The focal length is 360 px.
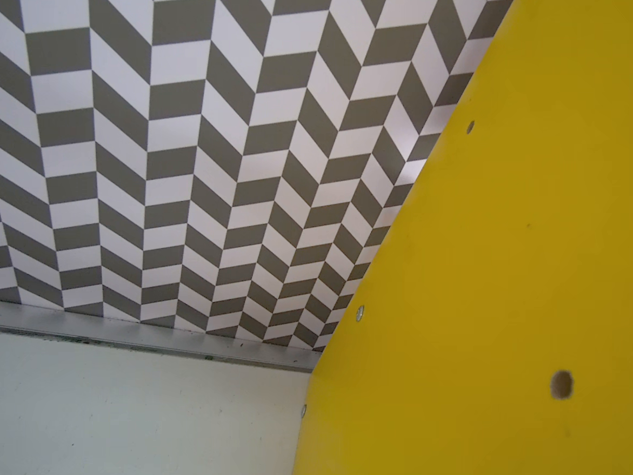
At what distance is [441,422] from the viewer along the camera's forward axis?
0.344 feet

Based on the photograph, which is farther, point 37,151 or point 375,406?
point 37,151

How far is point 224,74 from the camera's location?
232 mm

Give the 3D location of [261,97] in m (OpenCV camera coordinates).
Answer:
(-0.028, -0.075, 0.238)

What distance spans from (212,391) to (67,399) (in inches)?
3.51

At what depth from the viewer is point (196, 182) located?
10.87 inches

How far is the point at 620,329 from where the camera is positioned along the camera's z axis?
0.184ft

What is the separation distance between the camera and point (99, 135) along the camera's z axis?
0.260 meters

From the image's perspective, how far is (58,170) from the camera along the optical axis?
0.902ft

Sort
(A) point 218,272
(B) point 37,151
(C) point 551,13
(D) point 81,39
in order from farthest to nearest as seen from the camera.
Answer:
(A) point 218,272
(B) point 37,151
(D) point 81,39
(C) point 551,13

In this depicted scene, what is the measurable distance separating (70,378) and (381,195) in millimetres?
255

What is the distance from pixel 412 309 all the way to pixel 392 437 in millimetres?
53

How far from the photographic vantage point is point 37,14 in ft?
0.733

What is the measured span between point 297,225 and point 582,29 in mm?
222

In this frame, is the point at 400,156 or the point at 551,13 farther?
the point at 400,156

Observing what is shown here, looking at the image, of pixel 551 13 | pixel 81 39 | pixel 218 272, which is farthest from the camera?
pixel 218 272

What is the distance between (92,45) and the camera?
0.750 ft

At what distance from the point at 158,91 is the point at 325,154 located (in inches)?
3.76

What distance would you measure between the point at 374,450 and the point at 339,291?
0.193 metres

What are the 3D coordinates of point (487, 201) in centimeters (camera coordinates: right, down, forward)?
(6.1, -1.2, 12.2)

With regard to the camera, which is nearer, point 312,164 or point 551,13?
point 551,13

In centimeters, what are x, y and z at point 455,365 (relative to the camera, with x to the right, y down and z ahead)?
(4.5, 3.9, 10.8)

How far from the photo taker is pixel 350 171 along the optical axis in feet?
0.869
